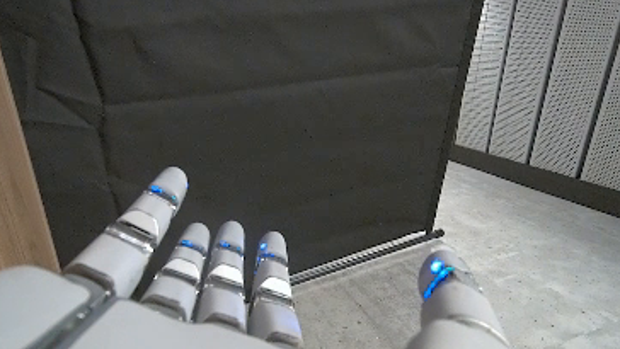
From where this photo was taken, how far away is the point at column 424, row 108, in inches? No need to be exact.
around 35 inches
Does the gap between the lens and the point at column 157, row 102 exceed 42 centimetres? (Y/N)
Y
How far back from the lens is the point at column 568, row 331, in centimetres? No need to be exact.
around 72 centimetres
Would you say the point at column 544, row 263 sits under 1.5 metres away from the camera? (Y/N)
Y
